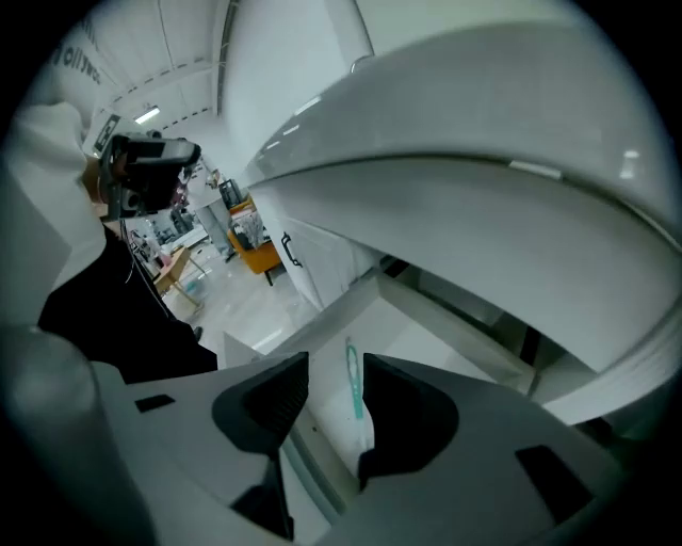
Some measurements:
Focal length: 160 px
Input: What distance separates the drawer seen at [448, 324] from the camera in millimetres? Number only.
Output: 163
Input: What distance separates the surface at [259, 366] from the camera in millimetres? Number only.
Output: 74
Input: What distance separates the toothbrush seen at [355, 388] from the camera in millimetres? Number only.
Output: 186
Input: What distance separates the surface at [464, 348] from the camera in millimetres? Number only.
Output: 155
